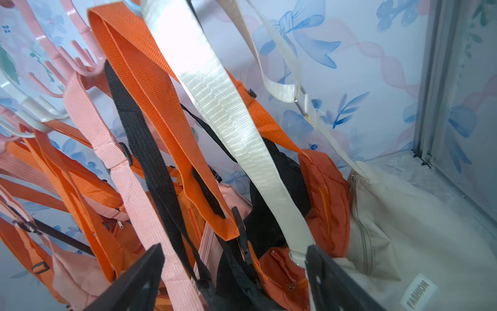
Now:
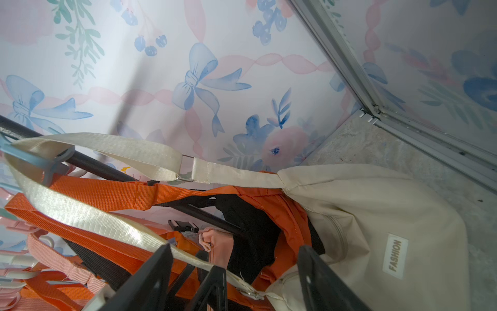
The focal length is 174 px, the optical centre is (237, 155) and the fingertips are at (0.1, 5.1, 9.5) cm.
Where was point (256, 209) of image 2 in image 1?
[308, 187]
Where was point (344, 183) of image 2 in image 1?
[425, 205]
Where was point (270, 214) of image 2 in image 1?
[329, 198]
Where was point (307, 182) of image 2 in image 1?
[391, 186]
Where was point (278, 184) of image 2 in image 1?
[356, 172]
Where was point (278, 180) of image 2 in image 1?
[359, 169]
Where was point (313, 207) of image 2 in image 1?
[360, 214]
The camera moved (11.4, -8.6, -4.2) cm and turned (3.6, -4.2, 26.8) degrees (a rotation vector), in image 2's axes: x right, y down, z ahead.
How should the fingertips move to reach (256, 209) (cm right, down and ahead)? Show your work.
Match in image 1: (308, 187)
Lens distortion: small
With the camera's turn undone = (308, 187) rotated by (-3.6, 4.2, -26.8) degrees = (333, 159)
Parallax in x = 333 - 256 = 77 px
Pixels from centre = 333 - 237 = 96 px
Depth = (focal length × move right - pixels from centre × move ahead) / parallax = (174 × 11.4 - 96 × (-4.2)) / 77 = (1983.6 - (-403.2)) / 77 = 2386.8 / 77 = 31.0 cm
Right of the camera ≈ 3.3 cm
Down from the camera ≈ 8.9 cm
From the fingertips = (right, down, depth) - fingertips = (3.3, 8.9, 31.0) - (0.1, 5.1, 9.5) = (3.2, 3.8, 21.5) cm
Between the fingers? no
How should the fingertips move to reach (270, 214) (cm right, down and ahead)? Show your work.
Match in image 1: (329, 198)
Lens distortion: small
With the camera's turn undone = (329, 198) rotated by (-3.6, 4.2, -26.8) degrees = (359, 160)
Parallax in x = 359 - 270 = 89 px
Pixels from centre = 359 - 237 = 122 px
Depth = (focal length × move right - pixels from centre × move ahead) / parallax = (174 × 11.4 - 122 × (-4.2)) / 89 = (1983.6 - (-512.4)) / 89 = 2496 / 89 = 28.0 cm
Right of the camera ≈ 5.3 cm
Down from the camera ≈ 8.9 cm
From the fingertips = (right, down, depth) - fingertips = (5.3, 8.9, 28.0) - (0.1, 5.1, 9.5) = (5.2, 3.8, 18.5) cm
Between the fingers? no
